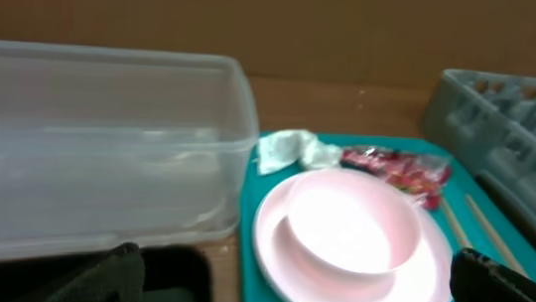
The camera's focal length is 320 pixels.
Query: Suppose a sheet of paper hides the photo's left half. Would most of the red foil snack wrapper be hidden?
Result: no
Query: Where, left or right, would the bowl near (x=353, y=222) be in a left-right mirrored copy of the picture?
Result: left
